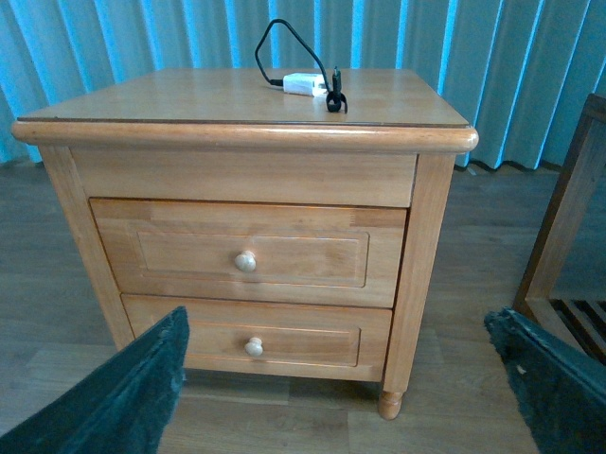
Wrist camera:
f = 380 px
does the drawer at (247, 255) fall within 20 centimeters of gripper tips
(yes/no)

No

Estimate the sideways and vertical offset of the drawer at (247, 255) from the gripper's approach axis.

Left: 7.5 centimeters, down: 17.9 centimeters

